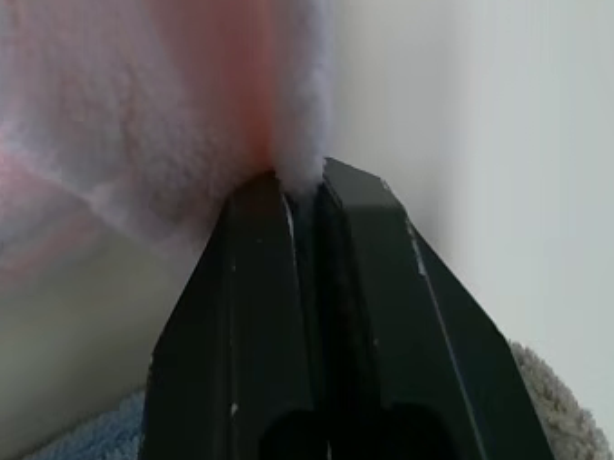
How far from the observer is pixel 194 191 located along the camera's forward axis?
0.272ft

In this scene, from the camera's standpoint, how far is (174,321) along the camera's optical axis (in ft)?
0.222

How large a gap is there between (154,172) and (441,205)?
4.84 inches

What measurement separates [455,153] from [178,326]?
0.137m

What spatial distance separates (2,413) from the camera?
0.111 metres

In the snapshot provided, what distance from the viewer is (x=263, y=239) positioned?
0.072m

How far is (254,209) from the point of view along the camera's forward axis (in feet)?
0.245

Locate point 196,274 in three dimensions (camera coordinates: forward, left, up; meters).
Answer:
(0.071, 0.011, -0.004)

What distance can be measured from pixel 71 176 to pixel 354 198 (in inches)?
1.22

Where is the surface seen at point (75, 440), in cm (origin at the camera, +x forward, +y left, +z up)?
(10.8, 3.5, -3.2)

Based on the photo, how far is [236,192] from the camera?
0.074 meters

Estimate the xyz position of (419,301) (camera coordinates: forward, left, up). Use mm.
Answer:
(68, -10, -6)

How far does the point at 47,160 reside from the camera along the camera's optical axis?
7.5 cm

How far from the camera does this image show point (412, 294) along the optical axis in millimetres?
69

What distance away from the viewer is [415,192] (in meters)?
0.183

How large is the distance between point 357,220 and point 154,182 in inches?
0.93
